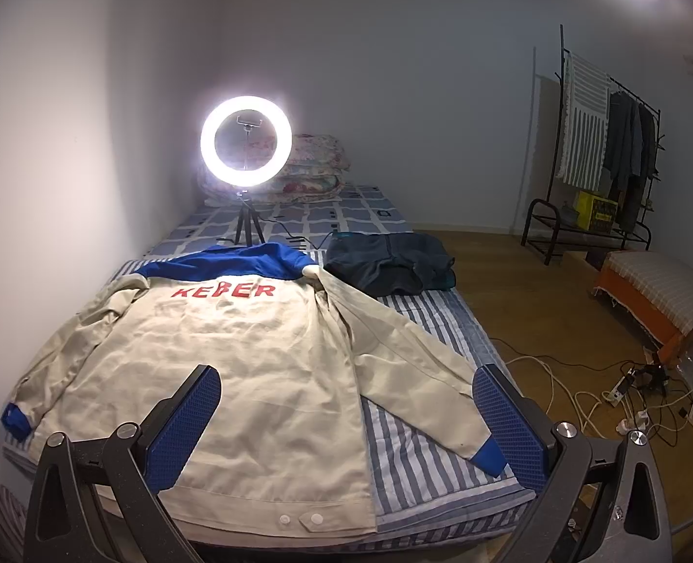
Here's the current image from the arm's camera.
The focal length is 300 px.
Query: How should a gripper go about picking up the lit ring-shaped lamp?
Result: Grasp it gently by its stand and keep it upright, avoiding the glowing ring and its cable.
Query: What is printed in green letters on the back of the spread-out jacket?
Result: The letters on the jacket are red, not green, and they appear to read "KEBER".
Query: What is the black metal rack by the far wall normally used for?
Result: Hanging clothes
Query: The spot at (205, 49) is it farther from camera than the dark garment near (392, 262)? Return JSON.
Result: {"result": true}
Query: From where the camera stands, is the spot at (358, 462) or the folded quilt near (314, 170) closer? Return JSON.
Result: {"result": "spot at (358, 462)"}
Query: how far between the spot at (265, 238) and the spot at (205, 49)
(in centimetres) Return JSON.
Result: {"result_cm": 125.8}
